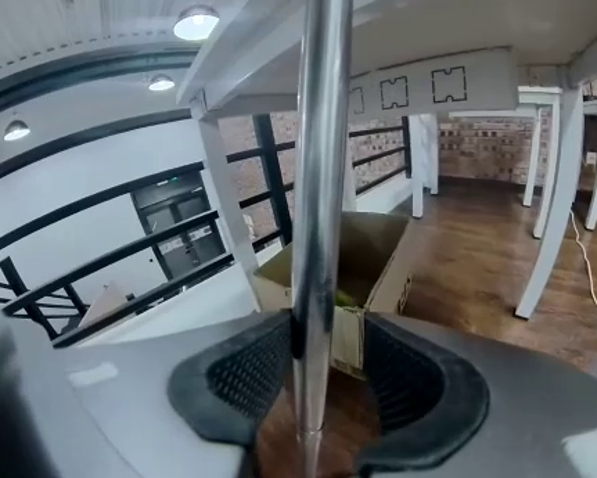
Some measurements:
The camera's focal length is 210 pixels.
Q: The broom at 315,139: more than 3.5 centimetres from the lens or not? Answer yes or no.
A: yes
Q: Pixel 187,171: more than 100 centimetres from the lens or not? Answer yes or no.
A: no
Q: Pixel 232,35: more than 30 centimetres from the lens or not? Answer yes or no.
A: no
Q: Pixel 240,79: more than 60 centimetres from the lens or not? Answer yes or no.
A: no
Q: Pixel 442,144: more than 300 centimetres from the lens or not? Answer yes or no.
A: no
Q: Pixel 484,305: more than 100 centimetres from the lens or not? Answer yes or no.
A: no
